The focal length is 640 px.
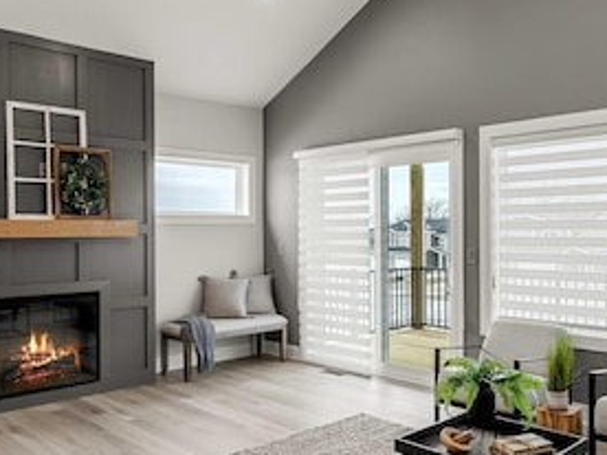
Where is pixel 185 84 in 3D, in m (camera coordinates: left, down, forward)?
(1.13, -1.37, 6.22)

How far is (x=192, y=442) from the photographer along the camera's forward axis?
411cm

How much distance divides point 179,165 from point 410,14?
104 inches

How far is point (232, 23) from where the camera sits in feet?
18.4

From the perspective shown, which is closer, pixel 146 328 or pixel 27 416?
pixel 27 416

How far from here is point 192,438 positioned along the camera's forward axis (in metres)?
4.20

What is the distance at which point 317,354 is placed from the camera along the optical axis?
6.38 m

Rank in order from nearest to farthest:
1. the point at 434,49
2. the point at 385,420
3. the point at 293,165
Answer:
1. the point at 385,420
2. the point at 434,49
3. the point at 293,165

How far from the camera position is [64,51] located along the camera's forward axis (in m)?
5.28

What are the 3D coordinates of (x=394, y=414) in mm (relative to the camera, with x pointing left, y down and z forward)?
(-684, 1397, 4686)

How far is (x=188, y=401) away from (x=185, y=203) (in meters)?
2.12

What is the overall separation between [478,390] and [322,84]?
4.08 metres

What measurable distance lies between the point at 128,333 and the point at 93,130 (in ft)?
5.82

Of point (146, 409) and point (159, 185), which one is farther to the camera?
point (159, 185)

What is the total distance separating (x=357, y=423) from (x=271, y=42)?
354 cm

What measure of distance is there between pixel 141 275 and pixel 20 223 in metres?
1.27

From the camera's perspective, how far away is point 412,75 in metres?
5.53

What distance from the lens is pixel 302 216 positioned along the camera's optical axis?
656 cm

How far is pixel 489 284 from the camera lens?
4.95 metres

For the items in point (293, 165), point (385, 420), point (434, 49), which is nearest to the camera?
point (385, 420)

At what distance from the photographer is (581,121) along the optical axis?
14.4ft

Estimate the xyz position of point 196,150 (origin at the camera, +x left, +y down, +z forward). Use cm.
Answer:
(107, -77, 646)

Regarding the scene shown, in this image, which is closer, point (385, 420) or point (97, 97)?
point (385, 420)
